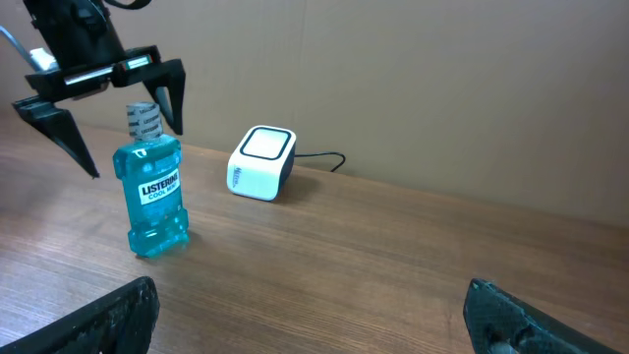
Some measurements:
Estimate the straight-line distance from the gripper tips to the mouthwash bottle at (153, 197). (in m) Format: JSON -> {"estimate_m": 0.309}
